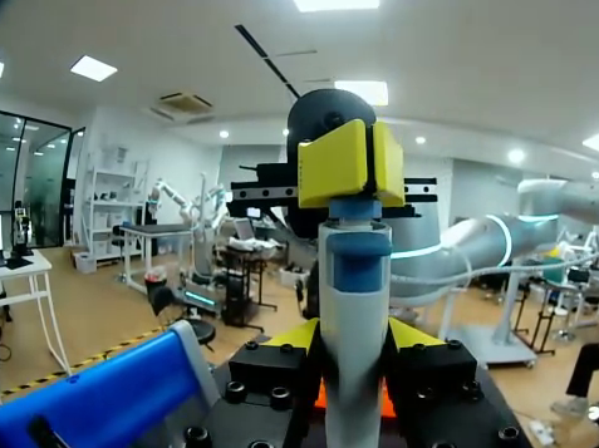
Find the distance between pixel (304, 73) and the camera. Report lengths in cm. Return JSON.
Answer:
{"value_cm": 260.8}
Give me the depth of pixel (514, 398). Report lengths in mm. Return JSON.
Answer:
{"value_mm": 1085}
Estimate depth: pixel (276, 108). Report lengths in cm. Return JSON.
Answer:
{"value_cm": 378.9}
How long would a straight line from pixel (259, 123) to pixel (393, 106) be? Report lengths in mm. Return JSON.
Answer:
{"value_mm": 2218}
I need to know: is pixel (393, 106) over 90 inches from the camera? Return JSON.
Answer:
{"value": true}
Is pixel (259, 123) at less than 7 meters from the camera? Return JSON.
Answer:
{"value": true}
